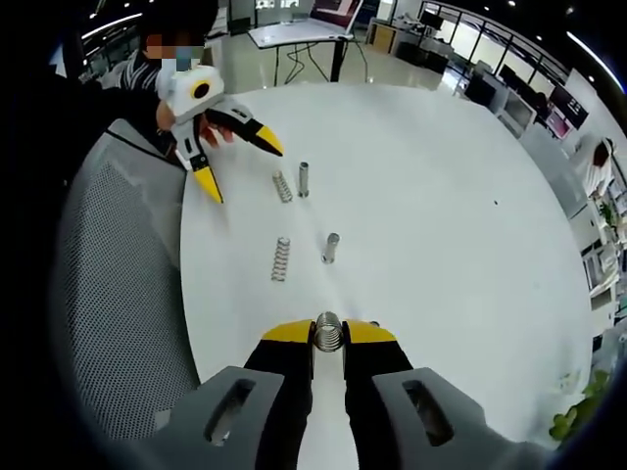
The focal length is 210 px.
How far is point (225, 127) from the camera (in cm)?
25.0
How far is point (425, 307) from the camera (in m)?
0.232
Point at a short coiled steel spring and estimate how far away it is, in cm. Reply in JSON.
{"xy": [281, 254], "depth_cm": 25.1}
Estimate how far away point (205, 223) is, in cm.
26.5
